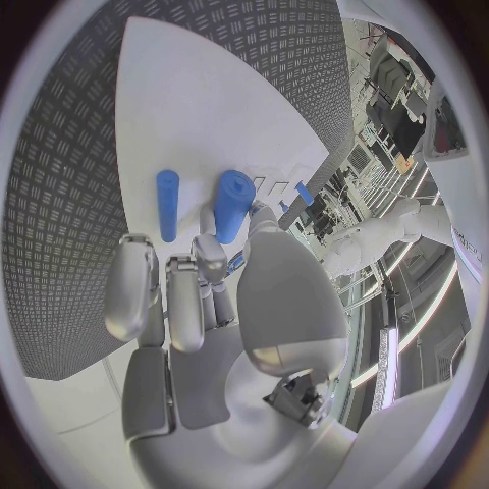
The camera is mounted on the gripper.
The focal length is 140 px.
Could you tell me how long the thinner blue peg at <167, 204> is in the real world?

around 1.8 in

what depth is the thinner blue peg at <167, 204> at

around 3.0 in

